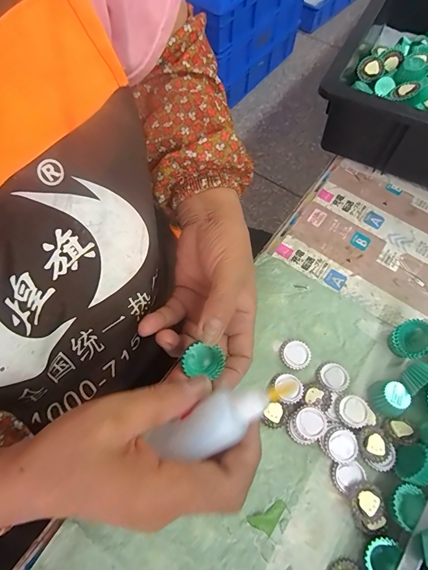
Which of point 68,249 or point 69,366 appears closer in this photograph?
point 68,249

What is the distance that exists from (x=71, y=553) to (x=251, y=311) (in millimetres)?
232

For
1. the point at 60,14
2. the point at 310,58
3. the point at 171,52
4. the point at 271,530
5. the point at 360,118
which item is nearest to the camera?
the point at 60,14

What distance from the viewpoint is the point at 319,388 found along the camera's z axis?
0.307 m

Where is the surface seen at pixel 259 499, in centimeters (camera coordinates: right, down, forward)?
(3.7, 17.7, 27.8)

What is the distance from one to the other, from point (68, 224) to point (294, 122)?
1617 millimetres

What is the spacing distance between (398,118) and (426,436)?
29.8 cm

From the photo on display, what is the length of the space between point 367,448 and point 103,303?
0.251m

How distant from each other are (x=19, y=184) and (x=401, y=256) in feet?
1.209

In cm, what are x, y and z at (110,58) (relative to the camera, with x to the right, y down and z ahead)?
(-6.5, -14.2, 21.2)

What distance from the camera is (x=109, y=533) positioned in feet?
0.864

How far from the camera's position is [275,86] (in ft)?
5.567

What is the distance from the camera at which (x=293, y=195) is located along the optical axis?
4.615ft

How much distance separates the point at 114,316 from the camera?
11.30 inches

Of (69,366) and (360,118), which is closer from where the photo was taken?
(69,366)

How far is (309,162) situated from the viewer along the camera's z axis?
4.913 ft

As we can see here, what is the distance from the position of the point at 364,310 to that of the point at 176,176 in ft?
0.753

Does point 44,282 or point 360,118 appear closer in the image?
point 44,282

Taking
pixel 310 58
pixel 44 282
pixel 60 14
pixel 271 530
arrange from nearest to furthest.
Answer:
pixel 60 14 < pixel 44 282 < pixel 271 530 < pixel 310 58

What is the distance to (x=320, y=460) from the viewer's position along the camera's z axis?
0.947ft

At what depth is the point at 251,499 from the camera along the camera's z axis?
0.909 ft

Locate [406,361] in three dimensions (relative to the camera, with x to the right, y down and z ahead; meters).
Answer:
(0.183, 0.073, 0.320)

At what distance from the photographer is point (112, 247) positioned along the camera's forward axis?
26.8 cm
